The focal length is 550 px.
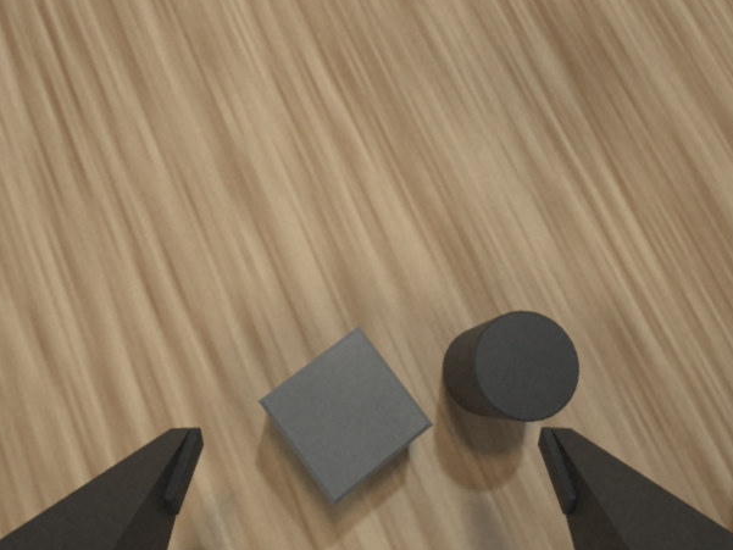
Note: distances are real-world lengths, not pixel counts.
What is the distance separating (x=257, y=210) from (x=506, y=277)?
0.087 metres

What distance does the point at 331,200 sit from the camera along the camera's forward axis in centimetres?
18.7

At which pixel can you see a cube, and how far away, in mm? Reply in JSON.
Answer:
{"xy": [345, 415], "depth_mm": 141}

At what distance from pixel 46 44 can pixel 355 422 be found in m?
0.167

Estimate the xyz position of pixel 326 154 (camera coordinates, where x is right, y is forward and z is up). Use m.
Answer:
(-0.014, 0.190, 0.042)

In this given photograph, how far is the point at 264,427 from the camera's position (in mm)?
170

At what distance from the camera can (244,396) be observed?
0.171 metres

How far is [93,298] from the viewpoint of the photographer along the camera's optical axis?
17.4 centimetres

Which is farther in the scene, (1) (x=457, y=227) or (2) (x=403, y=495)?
(1) (x=457, y=227)

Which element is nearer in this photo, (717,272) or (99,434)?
(99,434)

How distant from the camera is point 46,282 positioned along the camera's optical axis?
0.174 metres

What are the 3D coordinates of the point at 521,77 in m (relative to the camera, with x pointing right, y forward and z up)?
(0.058, 0.203, 0.073)

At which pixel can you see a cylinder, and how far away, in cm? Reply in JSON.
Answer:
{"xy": [512, 367], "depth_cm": 14.2}

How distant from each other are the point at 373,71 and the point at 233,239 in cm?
8.0

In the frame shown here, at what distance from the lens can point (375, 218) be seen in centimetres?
18.7

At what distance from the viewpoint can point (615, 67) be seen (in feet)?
0.681

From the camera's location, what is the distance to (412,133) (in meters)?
0.195

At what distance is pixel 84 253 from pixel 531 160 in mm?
155
